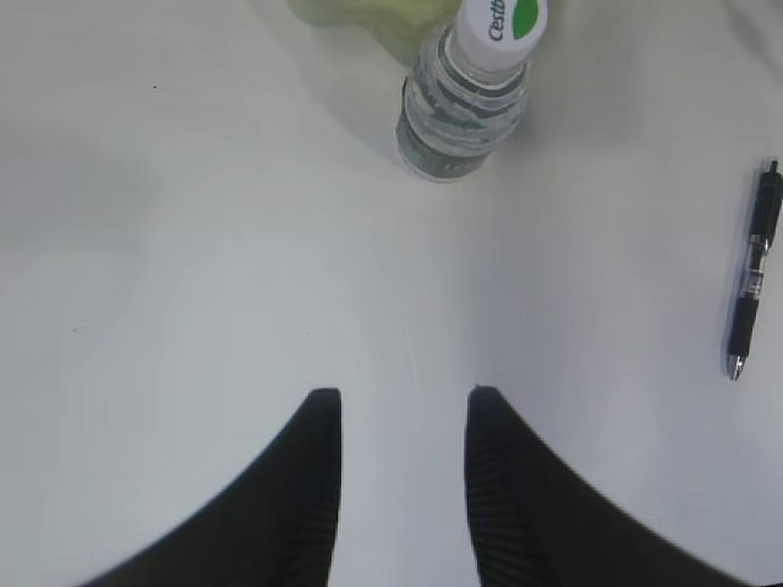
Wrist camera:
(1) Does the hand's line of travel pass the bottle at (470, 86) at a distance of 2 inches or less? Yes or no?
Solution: No.
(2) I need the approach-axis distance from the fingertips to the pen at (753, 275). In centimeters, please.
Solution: Around 27.7 centimeters.
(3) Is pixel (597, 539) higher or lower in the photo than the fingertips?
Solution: Lower.
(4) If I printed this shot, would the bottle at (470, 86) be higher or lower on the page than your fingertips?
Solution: Higher.
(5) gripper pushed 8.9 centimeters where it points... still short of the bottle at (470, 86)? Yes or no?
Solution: Yes.
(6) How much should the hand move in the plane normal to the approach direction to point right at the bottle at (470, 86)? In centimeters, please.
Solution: Right by 2.9 centimeters, then up by 5.8 centimeters.
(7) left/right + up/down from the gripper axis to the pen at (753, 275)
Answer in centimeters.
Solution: Right by 23.4 centimeters, then down by 7.0 centimeters.
